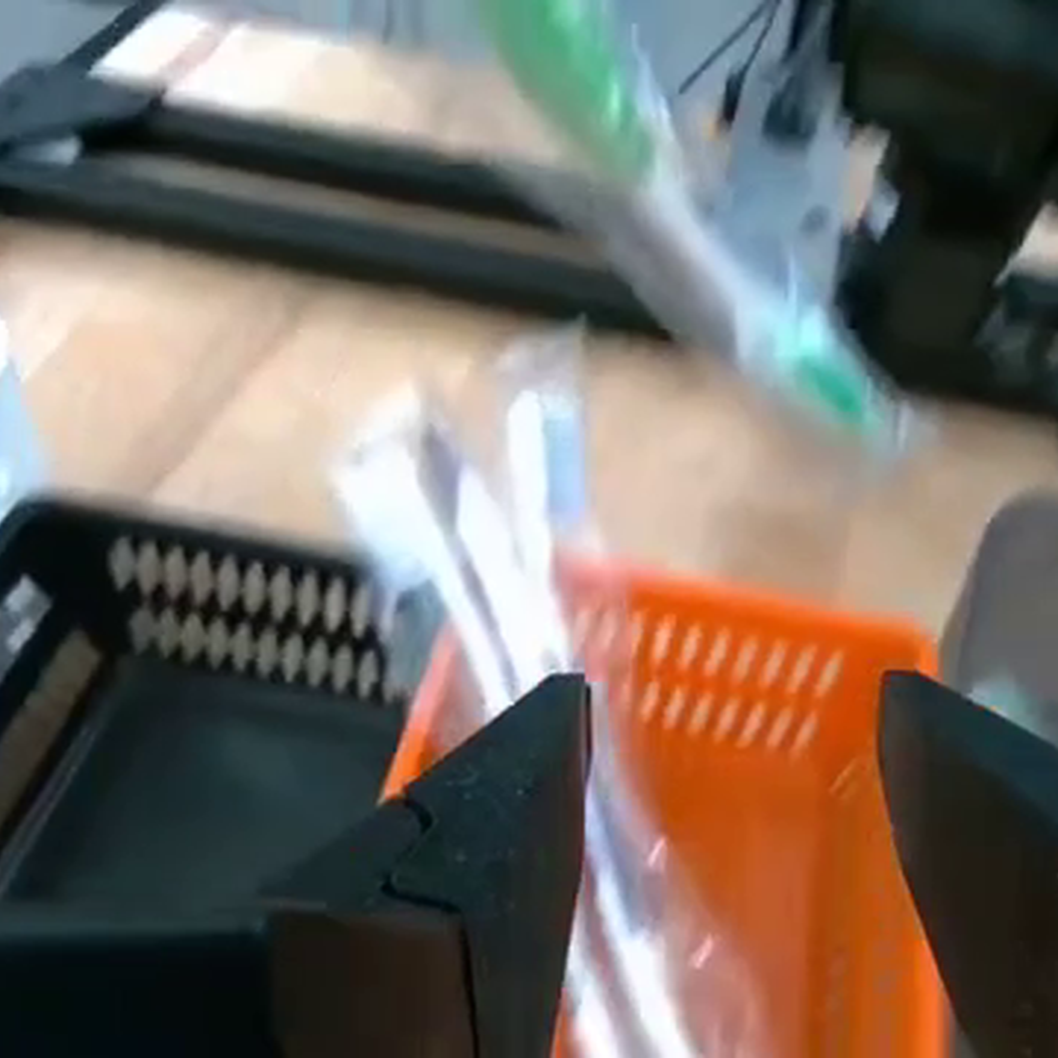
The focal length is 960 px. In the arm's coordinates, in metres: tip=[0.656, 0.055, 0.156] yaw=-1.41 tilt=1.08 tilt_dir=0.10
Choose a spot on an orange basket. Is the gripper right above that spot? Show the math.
Orange basket: pixel (739, 680)
Where the gripper would land: (639, 982)
Offset right in the image ~ 0.025 m
Offset up in the image ~ 0.074 m
Image right, in the arm's axes = (cos(yaw), sin(yaw)) = (cos(-1.41), sin(-1.41)) = (0.160, -0.987)
Image up, in the arm's axes = (-sin(yaw), cos(yaw)) = (0.987, 0.160)
Move = offset right * image right + offset up * image up = 0.025 * (0.160, -0.987) + 0.074 * (0.987, 0.160) = (0.077, -0.013) m
New position = tip + move = (0.656, 0.055) + (0.077, -0.013) = (0.733, 0.042) m
Length of the move = sqrt(0.077**2 + (-0.013)**2) = 0.078 m
Lined up (within 0.02 m)? 0.078 >= 0.02, so no
